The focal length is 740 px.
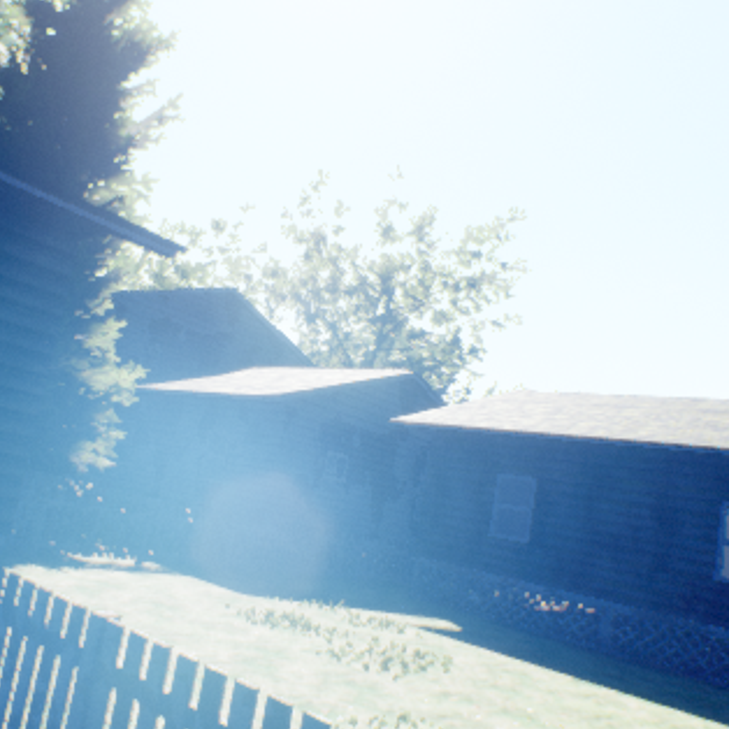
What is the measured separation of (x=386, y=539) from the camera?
24.6 m

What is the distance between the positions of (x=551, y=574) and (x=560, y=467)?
98.3 inches

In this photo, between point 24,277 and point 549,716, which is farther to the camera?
point 549,716

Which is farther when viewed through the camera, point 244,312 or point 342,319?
point 342,319

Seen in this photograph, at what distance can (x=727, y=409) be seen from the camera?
19.7 metres

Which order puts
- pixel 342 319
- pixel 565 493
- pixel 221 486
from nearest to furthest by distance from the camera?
pixel 565 493 → pixel 221 486 → pixel 342 319

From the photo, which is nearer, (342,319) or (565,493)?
(565,493)

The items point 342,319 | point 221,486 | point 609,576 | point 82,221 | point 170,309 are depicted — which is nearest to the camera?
point 82,221

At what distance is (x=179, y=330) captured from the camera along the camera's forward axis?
30.0m

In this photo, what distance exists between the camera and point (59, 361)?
1718 cm

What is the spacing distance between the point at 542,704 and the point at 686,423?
9.76 metres

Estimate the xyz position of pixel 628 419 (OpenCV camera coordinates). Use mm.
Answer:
(6218, 1359, 18790)

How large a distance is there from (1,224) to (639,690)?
11992 mm

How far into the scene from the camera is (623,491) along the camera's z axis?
17290 millimetres

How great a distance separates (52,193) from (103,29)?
13.5 metres

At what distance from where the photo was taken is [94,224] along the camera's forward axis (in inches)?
285

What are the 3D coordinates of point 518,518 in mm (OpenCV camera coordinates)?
(4731, 4938, 24140)

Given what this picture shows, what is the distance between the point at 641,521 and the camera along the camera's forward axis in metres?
16.9

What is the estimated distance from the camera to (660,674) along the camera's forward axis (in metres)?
15.1

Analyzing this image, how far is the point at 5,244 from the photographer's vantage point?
7.64 m

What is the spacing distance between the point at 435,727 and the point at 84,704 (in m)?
5.14

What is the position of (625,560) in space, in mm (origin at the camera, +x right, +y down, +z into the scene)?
(5566, 4311, 16860)

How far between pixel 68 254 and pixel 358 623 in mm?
8728
